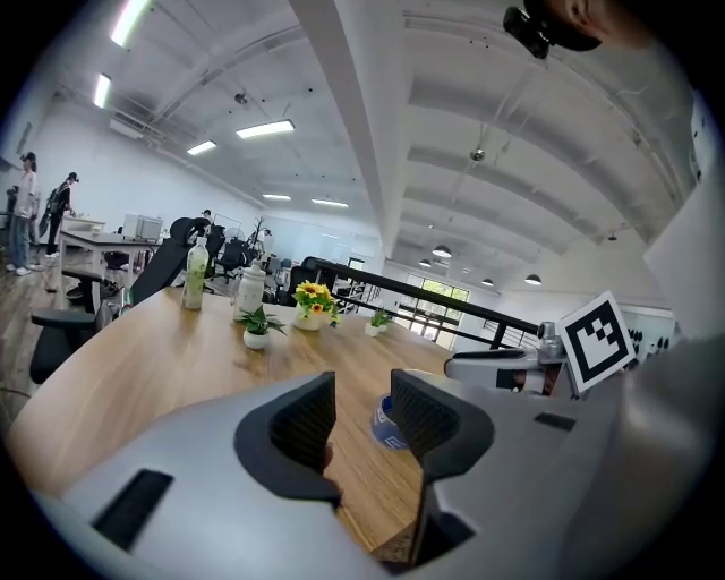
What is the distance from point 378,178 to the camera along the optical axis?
1817 mm

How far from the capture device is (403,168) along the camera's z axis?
10.362 feet

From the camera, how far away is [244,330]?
417 mm

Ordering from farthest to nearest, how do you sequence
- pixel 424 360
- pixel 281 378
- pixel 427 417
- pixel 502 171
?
pixel 502 171
pixel 424 360
pixel 281 378
pixel 427 417

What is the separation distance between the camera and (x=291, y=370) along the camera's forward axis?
33.1 centimetres

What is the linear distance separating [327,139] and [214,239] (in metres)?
2.827

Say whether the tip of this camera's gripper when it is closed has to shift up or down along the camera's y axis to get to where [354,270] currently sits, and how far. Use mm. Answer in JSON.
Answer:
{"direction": "up", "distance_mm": 201}

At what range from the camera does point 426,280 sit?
18.836ft

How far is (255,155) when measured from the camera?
11.017 ft

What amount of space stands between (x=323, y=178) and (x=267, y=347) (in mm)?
5149

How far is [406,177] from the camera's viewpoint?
139.35 inches

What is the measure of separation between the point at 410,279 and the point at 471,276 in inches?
87.34

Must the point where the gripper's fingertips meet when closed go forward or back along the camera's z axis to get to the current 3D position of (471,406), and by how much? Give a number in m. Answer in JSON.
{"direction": "back", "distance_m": 0.057}

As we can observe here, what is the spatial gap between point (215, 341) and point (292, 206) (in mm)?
6314

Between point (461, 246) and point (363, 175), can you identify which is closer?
point (363, 175)

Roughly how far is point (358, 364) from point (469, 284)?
6.404 meters

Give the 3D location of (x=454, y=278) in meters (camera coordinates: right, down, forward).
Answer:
(3.260, -0.420, 5.596)

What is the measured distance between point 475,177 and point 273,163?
4903 millimetres

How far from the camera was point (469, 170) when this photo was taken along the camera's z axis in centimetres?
263.5

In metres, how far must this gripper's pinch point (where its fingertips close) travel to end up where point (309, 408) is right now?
0.052

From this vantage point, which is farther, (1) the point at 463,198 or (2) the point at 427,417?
(1) the point at 463,198

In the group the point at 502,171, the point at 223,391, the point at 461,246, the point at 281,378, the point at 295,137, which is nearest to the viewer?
the point at 223,391

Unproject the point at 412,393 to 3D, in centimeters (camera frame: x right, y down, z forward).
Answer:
(2.5, 5.2, 7.6)

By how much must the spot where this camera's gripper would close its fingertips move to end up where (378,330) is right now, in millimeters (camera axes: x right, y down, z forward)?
(66, 126, 635)

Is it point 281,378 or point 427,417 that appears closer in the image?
point 427,417

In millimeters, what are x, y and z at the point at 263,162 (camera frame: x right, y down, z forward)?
(-2718, -3512, 3671)

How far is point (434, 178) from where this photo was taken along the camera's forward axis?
328.4 centimetres
